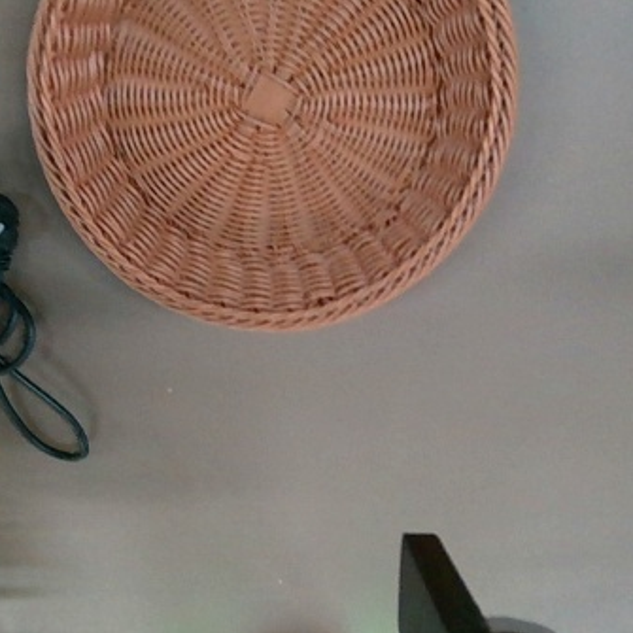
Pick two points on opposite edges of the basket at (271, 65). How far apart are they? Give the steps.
Real span: about 28.9 cm
Edge pixels: (29, 88), (514, 88)
Apparent span = 514 - 29 = 485 px
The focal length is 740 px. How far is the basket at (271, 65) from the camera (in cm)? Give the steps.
Distance = focal length * real span / apparent span = 740 * 28.9 / 485 = 44.1 cm
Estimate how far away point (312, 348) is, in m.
0.56
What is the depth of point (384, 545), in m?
0.63
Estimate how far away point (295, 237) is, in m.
0.51
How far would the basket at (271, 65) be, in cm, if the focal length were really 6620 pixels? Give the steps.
Distance = focal length * real span / apparent span = 6620 * 28.9 / 485 = 394.5 cm
